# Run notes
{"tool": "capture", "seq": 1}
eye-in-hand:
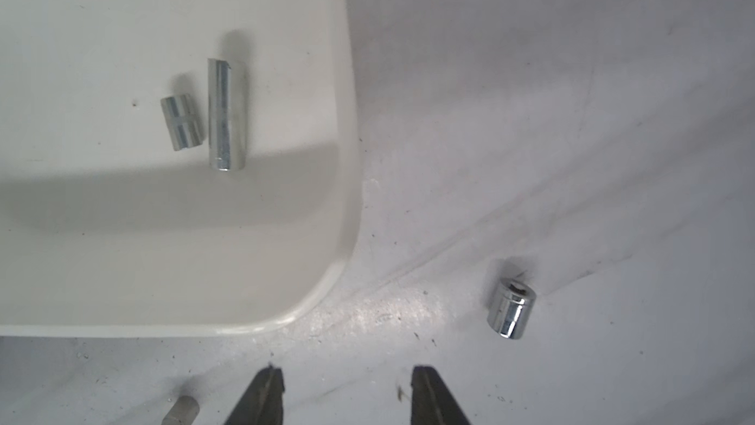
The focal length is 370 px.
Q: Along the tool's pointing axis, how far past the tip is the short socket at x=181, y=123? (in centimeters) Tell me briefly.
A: About 11.4 cm along the axis.
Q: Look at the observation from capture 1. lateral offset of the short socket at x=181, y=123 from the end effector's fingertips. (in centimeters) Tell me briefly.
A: Roughly 8.5 cm to the left.
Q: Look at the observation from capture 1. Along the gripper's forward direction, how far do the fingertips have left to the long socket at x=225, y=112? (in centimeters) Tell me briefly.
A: 10.3 cm in the pointing direction.
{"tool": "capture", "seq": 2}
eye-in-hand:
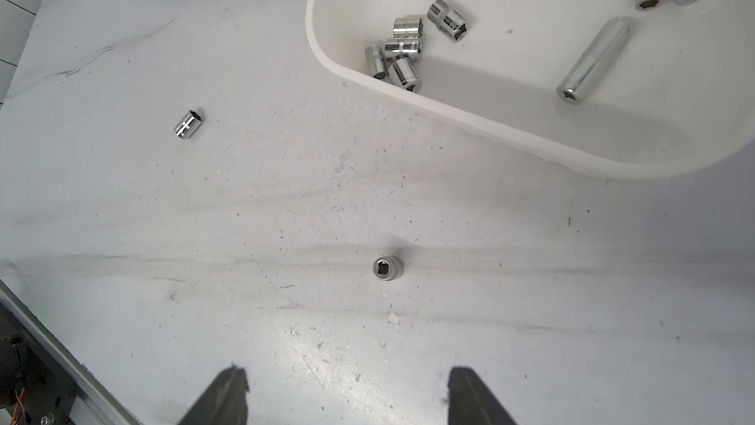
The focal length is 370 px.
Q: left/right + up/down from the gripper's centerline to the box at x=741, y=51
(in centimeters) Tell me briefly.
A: Go 21.8 cm to the right and 5.7 cm up.
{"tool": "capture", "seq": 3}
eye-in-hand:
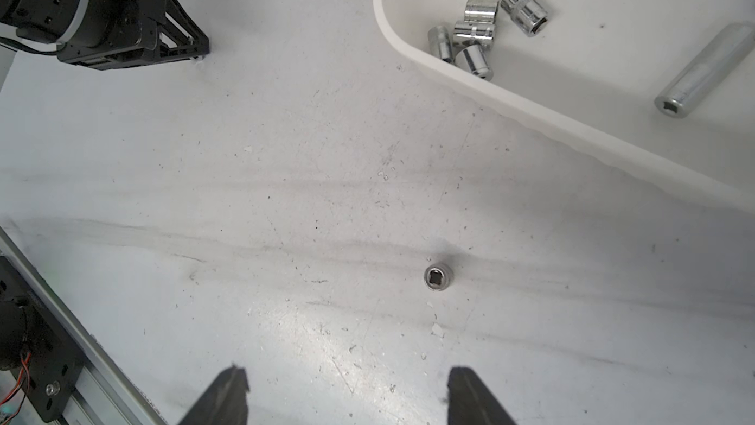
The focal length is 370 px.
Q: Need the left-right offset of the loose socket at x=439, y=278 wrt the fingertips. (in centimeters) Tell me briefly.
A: Roughly 5.4 cm to the right.
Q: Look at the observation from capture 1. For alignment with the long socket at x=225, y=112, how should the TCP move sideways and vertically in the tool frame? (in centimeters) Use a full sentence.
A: The move is 5.9 cm to the left and 3.8 cm up.
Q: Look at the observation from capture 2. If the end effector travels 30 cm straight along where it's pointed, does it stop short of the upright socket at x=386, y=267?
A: no
